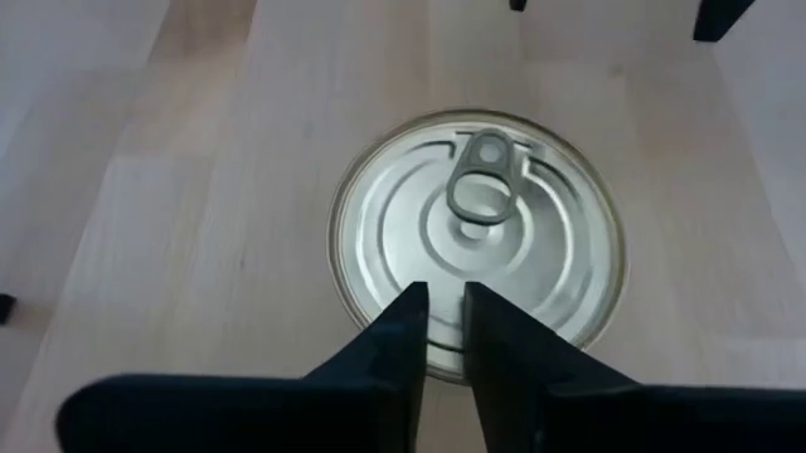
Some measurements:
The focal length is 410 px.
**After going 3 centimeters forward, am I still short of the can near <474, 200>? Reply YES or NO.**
NO

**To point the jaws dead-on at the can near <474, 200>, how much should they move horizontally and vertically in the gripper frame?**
0.9 centimeters to the right, 2.3 centimeters up

